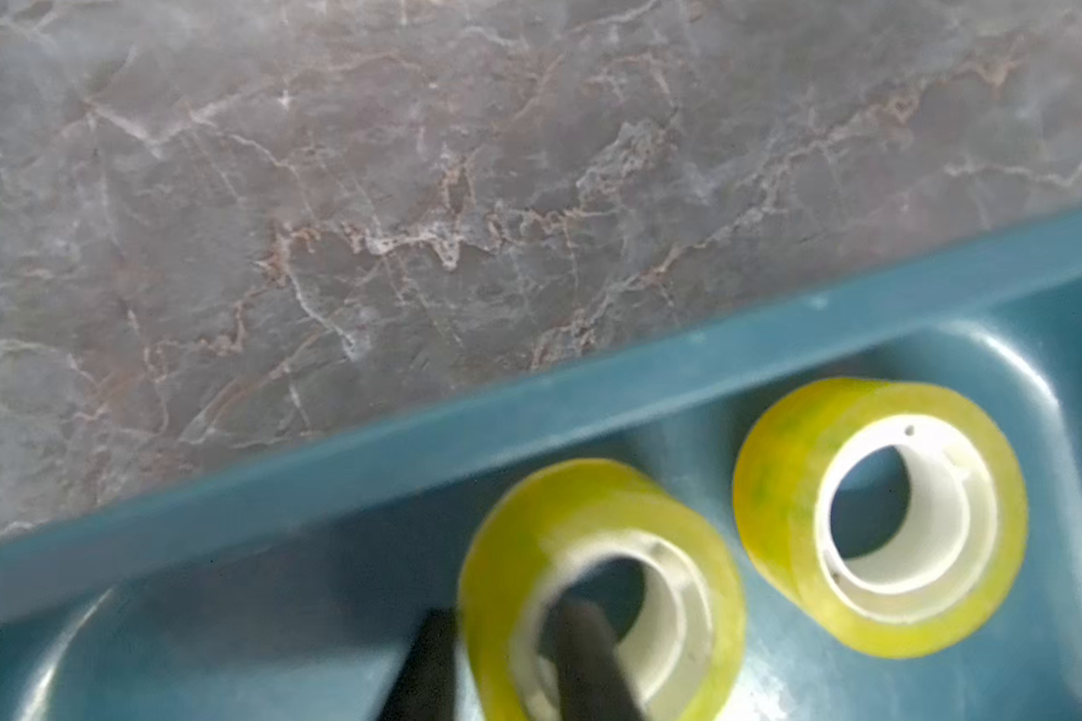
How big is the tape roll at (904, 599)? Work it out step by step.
True span: about 4.7 cm
Opposite edges: (801, 607), (971, 401)
Span in pixels = sqrt((971 - 801)^2 + (607 - 401)^2) = 267 px
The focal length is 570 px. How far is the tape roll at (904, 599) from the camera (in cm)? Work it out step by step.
Distance from the camera = focal length * true span / span in pixels = 570 * 4.7 / 267 = 10.0 cm
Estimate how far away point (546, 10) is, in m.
0.12
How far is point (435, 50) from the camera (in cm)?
11.2
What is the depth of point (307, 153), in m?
0.11
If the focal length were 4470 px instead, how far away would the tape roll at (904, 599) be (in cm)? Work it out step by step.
Distance from the camera = focal length * true span / span in pixels = 4470 * 4.7 / 267 = 78.7 cm
